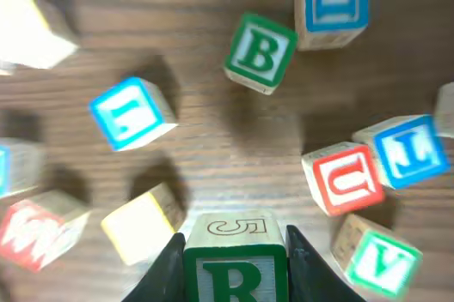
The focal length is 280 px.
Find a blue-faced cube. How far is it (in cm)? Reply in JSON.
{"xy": [403, 141], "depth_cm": 14.0}
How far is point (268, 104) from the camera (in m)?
0.173
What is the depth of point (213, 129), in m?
0.177
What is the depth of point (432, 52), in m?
0.164
